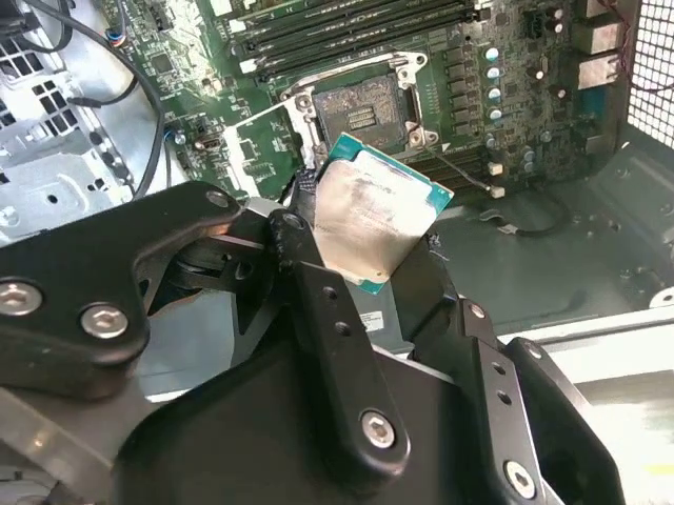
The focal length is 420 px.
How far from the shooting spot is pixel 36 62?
28.2cm

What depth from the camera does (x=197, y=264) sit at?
10.2cm

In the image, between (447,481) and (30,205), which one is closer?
(447,481)

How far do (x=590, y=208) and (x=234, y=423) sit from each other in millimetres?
289

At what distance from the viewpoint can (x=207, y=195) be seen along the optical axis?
103 mm

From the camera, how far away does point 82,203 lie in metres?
0.251

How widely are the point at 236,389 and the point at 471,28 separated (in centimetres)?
27.8

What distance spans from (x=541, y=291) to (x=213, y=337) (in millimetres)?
216

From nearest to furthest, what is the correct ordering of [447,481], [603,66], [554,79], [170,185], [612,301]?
[447,481] → [612,301] → [603,66] → [554,79] → [170,185]

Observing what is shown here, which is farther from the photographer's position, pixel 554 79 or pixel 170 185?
pixel 170 185

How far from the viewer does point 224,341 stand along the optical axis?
0.284 metres

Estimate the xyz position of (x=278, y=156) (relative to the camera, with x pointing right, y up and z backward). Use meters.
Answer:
(-0.043, 0.072, -0.318)

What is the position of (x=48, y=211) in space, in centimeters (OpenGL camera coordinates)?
(-17.7, 2.4, -25.5)

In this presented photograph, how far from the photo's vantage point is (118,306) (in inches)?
2.51

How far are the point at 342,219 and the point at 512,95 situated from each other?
212mm

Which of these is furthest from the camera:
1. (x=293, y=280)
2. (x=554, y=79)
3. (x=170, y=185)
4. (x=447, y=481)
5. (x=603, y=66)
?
(x=170, y=185)

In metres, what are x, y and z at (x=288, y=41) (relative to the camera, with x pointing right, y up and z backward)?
(-0.030, 0.136, -0.269)

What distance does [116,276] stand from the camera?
0.068 m

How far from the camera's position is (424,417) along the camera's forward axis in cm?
7.7

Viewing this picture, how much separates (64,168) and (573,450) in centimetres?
27.1

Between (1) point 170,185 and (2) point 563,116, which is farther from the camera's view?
(1) point 170,185

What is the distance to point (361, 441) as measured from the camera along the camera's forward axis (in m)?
0.059

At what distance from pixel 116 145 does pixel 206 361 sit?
190mm
